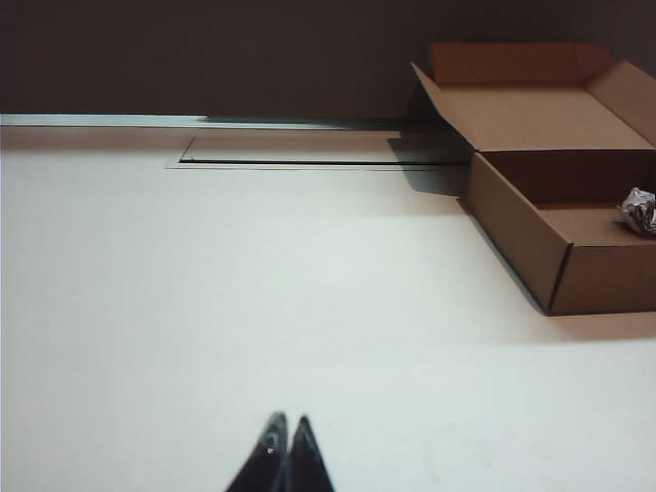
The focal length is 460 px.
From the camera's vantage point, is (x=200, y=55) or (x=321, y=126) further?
(x=321, y=126)

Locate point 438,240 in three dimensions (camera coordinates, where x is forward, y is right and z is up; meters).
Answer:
(0.442, 0.096, 0.007)

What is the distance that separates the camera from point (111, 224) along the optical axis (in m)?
0.46

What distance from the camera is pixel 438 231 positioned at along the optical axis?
1.499 ft

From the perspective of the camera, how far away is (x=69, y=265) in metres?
0.40

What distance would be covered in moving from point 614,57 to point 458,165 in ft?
0.95

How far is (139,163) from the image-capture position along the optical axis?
1.913 ft

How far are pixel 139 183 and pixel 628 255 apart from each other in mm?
482

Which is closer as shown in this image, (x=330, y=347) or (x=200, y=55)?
(x=330, y=347)

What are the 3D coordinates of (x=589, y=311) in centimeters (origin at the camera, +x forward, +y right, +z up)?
(35.2, 19.1, -4.8)

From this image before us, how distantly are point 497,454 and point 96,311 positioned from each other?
11.36 inches

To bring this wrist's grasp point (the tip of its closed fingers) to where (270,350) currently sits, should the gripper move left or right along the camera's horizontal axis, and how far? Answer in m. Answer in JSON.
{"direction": "left", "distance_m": 0.036}

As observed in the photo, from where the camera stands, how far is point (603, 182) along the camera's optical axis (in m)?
0.50

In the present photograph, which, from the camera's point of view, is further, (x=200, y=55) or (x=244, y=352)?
(x=200, y=55)

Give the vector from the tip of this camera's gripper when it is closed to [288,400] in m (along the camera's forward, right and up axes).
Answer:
(0.187, -0.020, -0.055)

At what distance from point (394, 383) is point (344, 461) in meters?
0.06

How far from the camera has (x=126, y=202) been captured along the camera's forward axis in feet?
1.62

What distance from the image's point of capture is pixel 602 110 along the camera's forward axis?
0.57m

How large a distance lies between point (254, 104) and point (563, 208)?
43.6 centimetres

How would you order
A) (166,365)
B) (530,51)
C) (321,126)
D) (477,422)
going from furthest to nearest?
(321,126)
(530,51)
(166,365)
(477,422)

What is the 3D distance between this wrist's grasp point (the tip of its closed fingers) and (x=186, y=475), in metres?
0.18

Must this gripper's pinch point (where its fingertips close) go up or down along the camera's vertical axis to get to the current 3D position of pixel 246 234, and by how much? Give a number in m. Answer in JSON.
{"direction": "up", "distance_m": 0.050}

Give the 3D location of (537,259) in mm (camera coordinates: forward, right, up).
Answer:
(360, 155, -10)

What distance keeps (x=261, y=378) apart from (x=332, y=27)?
50.1cm

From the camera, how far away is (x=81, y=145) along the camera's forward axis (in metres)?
0.63

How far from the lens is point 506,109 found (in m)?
0.56

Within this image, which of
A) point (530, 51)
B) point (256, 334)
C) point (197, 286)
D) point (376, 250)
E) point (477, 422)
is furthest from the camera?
point (530, 51)
